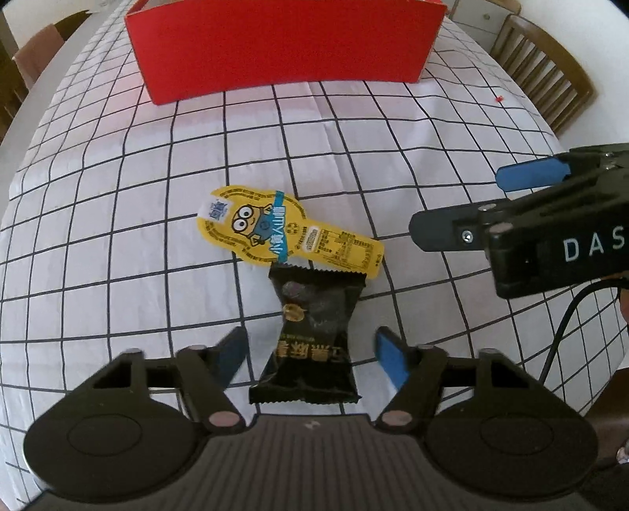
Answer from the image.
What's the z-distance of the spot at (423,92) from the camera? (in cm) About 25.4 centimetres from the camera.
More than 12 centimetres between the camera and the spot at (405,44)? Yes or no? Yes.
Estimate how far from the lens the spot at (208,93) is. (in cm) Close to 22.9 centimetres.
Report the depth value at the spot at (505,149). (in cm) 23.8 centimetres or so.
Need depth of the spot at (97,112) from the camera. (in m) The camera is 0.221 metres from the spot at (97,112).
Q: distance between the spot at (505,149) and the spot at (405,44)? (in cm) Approximately 14.5 centimetres.
